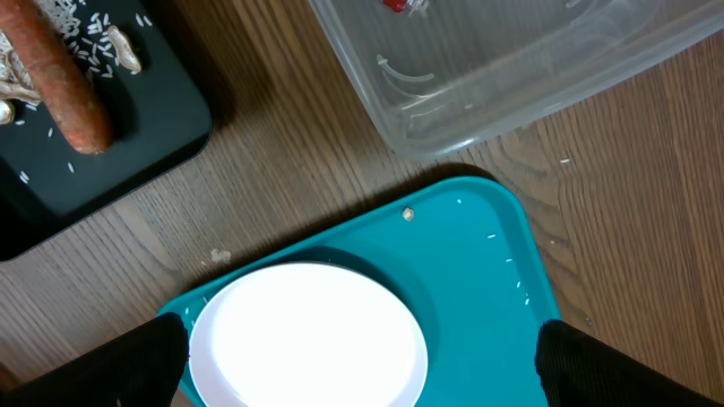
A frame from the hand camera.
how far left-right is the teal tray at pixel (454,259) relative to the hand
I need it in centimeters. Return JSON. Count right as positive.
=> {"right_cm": 7}
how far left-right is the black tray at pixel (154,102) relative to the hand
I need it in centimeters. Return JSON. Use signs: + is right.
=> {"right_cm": -14}
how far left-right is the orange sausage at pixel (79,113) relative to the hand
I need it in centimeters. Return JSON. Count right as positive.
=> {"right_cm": -17}
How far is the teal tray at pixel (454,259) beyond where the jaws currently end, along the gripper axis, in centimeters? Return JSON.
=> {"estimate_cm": 17}
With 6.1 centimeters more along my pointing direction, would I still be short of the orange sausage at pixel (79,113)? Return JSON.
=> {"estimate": true}
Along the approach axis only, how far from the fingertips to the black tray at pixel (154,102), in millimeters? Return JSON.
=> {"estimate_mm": 173}
